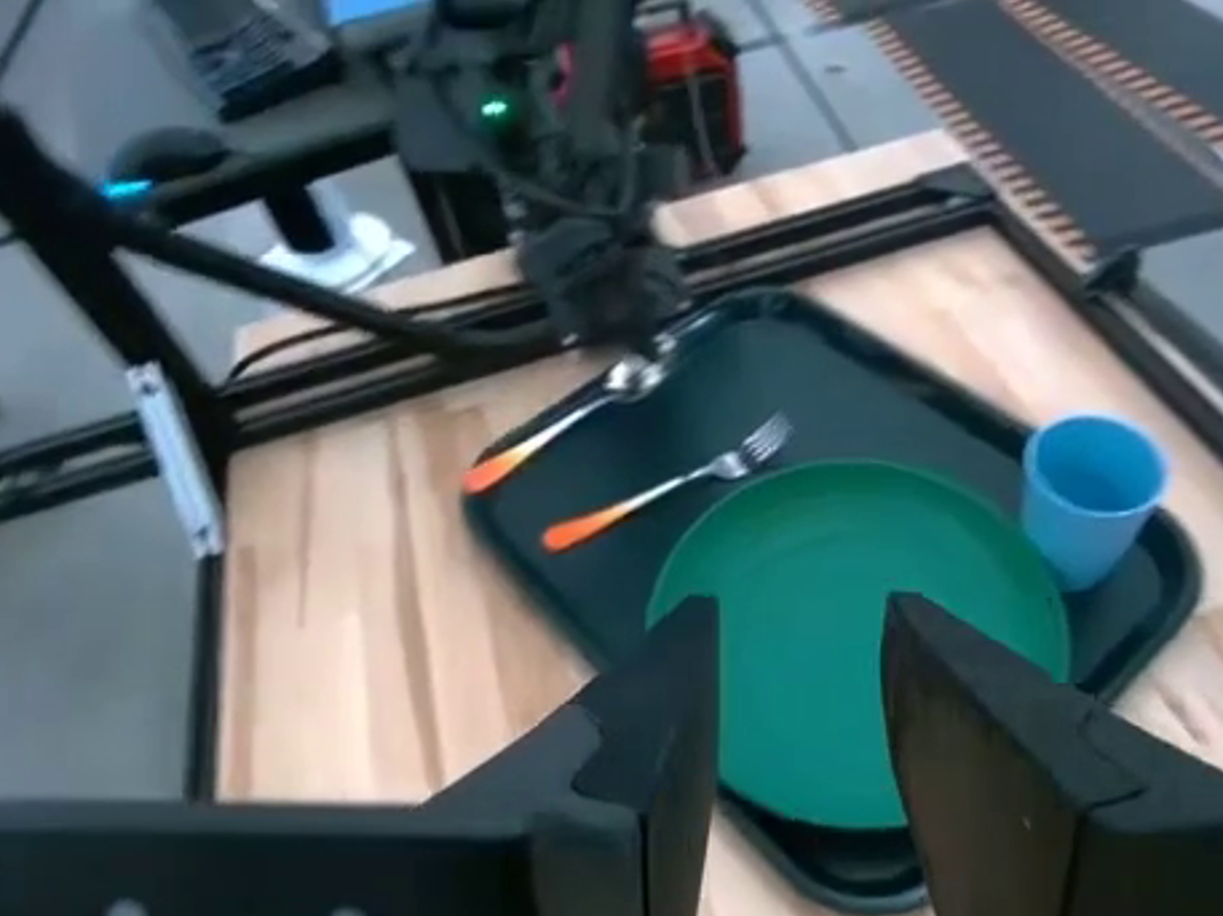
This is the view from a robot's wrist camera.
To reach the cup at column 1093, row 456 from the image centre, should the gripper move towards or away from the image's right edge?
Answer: towards
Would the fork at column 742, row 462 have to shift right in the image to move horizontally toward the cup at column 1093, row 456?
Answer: yes
